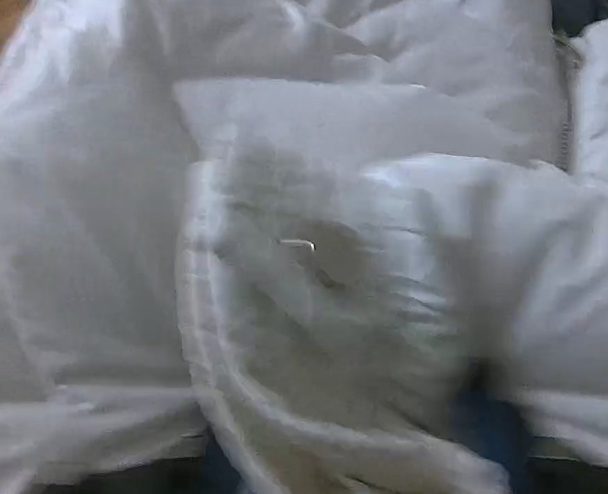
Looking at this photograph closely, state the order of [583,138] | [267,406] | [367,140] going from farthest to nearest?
1. [583,138]
2. [367,140]
3. [267,406]

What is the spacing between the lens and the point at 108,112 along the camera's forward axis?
10.5 cm

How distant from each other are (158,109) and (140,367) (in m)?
0.066

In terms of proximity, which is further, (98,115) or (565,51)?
(565,51)

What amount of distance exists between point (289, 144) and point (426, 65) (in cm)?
6.3

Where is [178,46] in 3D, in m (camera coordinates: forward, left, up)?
(0.118, 0.040, 0.061)

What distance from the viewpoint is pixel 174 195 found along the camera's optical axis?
0.328 ft

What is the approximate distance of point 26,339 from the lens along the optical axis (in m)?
0.081

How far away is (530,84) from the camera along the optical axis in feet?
0.486

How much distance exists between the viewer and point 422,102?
0.425 ft

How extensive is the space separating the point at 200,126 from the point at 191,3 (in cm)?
5.3

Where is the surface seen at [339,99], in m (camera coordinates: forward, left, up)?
(0.121, -0.009, 0.043)

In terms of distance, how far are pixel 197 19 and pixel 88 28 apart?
0.036 meters

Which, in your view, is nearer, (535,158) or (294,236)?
(294,236)

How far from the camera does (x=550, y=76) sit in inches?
6.09

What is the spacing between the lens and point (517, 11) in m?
0.163

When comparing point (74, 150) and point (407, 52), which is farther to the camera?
point (407, 52)

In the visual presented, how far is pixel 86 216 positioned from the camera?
0.302ft

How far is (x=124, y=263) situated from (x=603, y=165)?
19.2 cm

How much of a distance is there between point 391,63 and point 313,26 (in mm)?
29

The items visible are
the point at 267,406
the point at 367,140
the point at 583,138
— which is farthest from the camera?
the point at 583,138

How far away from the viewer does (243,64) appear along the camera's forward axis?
0.118m

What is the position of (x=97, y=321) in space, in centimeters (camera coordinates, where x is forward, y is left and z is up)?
(8.7, 4.7, -1.6)
